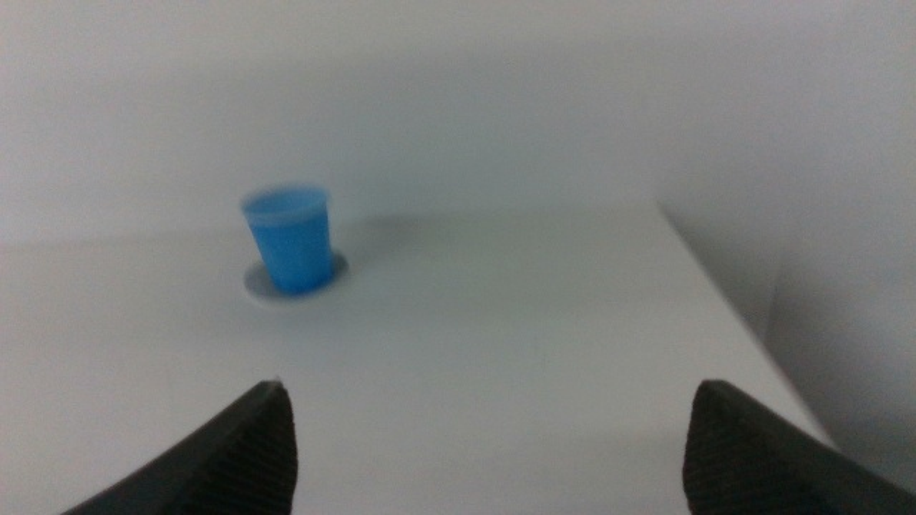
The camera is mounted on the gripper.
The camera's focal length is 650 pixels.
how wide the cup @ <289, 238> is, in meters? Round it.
0.06 meters.
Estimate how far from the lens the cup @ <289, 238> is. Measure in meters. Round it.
0.51 meters.
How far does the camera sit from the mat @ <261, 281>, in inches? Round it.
23 inches.
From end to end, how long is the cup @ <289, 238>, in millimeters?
93 millimeters.
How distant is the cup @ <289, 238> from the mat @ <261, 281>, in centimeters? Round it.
8 centimeters.
